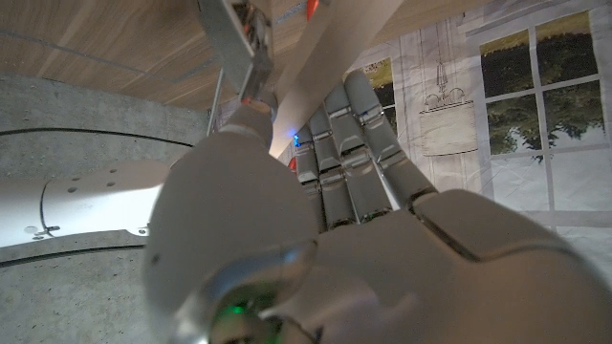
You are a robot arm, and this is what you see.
> I want to know how far the surface at column 484, row 59 is from the camera.
49.8 centimetres
> I want to know how far the surface at column 96, row 268 is from the camera.
69.0 centimetres
> I want to know how far the surface at column 433, row 178 is from the camera.
55.5 centimetres
> I want to know how far the surface at column 193, row 113 is from the camera.
102.3 centimetres
> I want to know how far the surface at column 533, row 47 is from the camera.
45.8 centimetres
